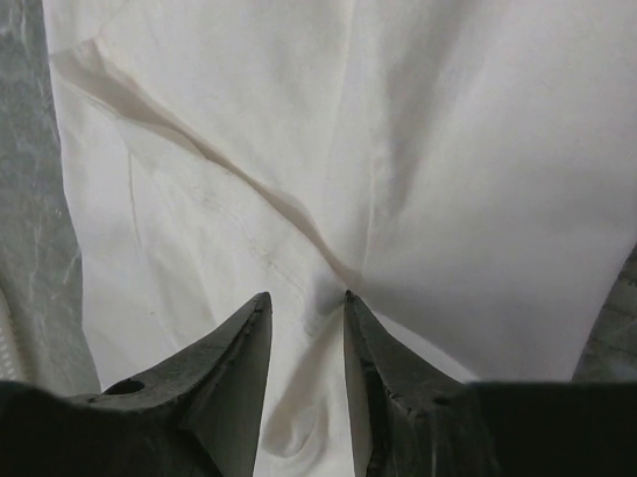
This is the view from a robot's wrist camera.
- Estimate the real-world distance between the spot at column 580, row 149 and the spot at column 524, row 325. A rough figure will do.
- approximately 5cm
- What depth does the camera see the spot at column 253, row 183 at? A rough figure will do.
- approximately 17cm
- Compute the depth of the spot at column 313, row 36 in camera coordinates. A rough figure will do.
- approximately 14cm
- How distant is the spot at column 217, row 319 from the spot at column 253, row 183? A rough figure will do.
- approximately 7cm
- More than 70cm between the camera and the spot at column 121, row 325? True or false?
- false
